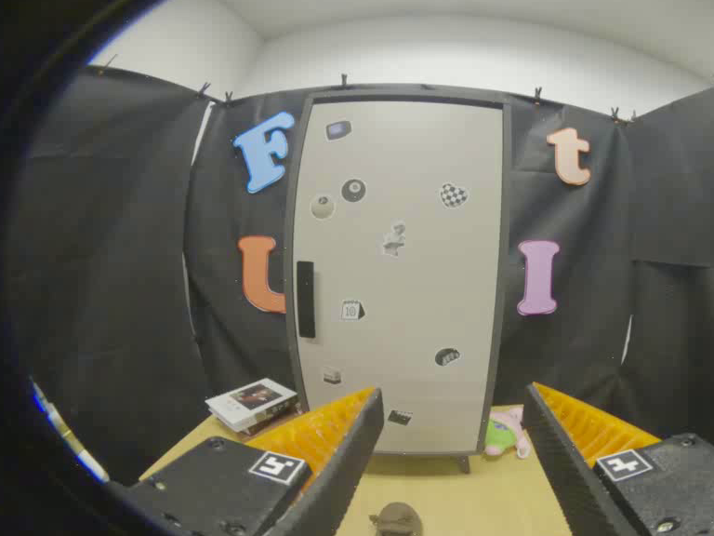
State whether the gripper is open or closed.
It is open.
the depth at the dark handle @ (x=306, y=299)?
approx. 53.4 cm
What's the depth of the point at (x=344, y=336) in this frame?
approx. 53.6 cm
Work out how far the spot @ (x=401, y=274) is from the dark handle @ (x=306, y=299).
approx. 17.4 cm
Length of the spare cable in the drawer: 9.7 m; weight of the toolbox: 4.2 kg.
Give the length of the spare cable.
9.7 m
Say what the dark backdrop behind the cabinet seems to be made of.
It seems to be made of black fabric or sheeting.
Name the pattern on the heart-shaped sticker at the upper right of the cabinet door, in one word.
Checkered
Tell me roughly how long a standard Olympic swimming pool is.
An Olympic swimming pool is 50 metres long.
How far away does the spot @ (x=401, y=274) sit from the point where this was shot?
approx. 51.2 cm
